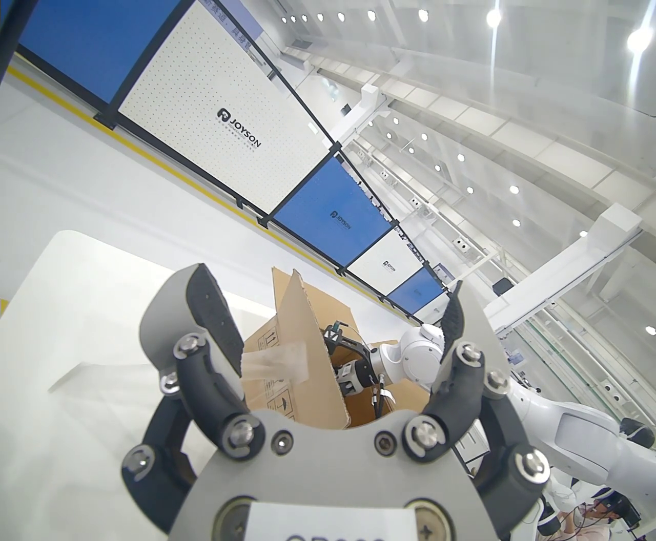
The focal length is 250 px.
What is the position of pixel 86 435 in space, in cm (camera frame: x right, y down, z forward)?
(-29.9, 19.8, 26.7)

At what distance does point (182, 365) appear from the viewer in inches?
2.89

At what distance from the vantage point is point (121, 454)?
0.281 metres

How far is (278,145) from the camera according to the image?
7.323ft

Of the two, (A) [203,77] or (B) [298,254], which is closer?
(A) [203,77]

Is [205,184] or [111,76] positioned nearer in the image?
[111,76]

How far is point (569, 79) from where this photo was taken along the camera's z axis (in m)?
3.593

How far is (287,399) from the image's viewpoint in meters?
0.321

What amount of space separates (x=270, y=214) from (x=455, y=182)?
20.630 feet

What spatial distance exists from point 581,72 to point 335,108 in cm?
535.5

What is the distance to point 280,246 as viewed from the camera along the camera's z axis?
2.683 metres

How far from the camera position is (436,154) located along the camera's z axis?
6.754 meters

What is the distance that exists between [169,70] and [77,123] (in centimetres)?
69.7

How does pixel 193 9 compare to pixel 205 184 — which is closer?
pixel 193 9

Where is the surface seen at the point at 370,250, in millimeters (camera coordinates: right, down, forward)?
(533, -298, 3615)

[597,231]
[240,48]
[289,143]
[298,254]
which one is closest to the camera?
[240,48]

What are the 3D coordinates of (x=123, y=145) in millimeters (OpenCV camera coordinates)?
(-1526, -907, 1668)

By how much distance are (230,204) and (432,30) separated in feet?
18.408

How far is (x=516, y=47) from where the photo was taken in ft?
12.696

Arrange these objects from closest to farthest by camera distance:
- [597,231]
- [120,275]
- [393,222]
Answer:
[120,275] < [393,222] < [597,231]

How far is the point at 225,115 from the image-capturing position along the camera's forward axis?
191.6 centimetres

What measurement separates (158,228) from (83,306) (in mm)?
1353

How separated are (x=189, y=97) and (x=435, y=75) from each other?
236.58 inches
